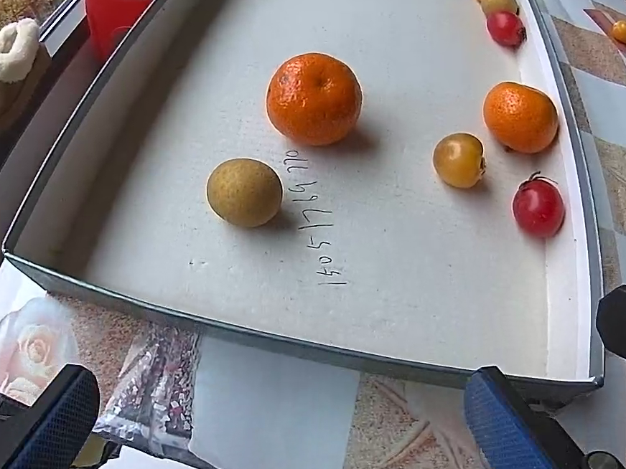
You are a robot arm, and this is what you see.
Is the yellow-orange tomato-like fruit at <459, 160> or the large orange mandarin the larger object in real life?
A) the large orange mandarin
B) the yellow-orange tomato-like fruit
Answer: A)
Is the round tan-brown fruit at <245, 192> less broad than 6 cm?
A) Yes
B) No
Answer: A)
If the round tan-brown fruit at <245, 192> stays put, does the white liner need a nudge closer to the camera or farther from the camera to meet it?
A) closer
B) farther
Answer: A)
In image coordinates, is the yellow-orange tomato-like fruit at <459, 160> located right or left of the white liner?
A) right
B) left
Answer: A)
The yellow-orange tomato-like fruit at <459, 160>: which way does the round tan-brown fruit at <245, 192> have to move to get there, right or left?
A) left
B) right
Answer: B)
